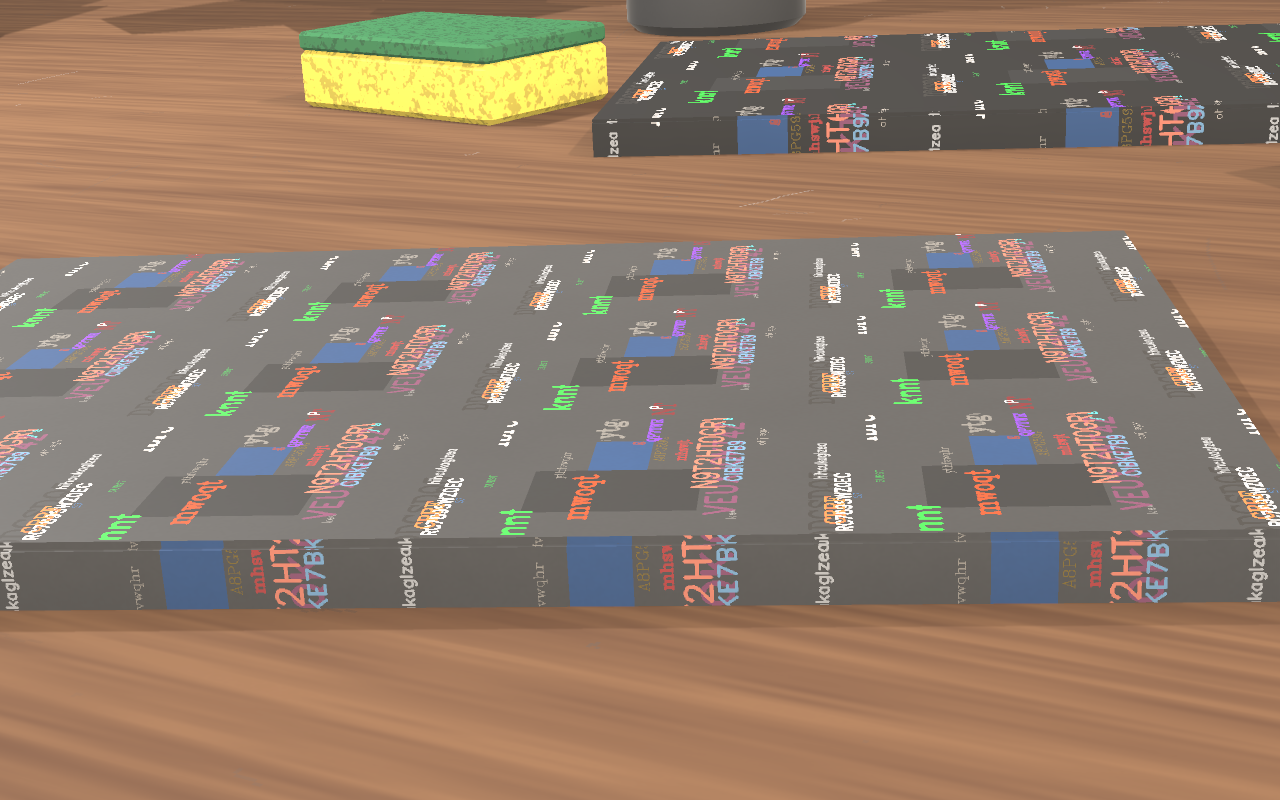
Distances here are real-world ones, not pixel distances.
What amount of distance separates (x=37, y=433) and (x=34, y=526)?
0.042m

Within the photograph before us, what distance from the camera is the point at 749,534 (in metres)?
0.245

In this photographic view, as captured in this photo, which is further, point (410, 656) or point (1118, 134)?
point (1118, 134)

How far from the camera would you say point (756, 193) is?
19.10 inches

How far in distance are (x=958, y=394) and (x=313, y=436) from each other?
0.328ft

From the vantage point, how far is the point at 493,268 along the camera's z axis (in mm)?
384

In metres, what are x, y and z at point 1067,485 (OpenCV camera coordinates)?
(0.058, 0.012, 0.256)

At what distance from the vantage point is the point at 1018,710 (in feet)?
0.710

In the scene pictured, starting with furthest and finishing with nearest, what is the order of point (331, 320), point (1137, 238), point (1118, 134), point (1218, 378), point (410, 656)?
point (1118, 134) > point (1137, 238) > point (331, 320) > point (1218, 378) > point (410, 656)

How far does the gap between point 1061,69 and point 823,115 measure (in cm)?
9.8

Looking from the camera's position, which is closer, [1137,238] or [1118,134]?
[1137,238]

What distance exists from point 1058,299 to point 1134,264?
0.096 ft

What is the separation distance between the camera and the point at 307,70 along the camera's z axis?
646 mm

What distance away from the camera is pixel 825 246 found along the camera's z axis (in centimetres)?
38.9

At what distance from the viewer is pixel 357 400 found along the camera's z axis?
1.004 ft

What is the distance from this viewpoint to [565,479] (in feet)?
0.876

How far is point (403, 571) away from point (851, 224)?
224mm

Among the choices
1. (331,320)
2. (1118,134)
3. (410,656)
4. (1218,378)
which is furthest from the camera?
(1118,134)

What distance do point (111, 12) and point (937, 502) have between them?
0.810m

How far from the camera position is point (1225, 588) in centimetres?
24.0

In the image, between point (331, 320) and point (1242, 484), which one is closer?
point (1242, 484)

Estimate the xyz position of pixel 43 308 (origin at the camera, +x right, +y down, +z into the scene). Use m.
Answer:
(-0.117, -0.018, 0.371)

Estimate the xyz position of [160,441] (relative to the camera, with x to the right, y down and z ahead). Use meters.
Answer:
(-0.074, 0.006, 0.291)
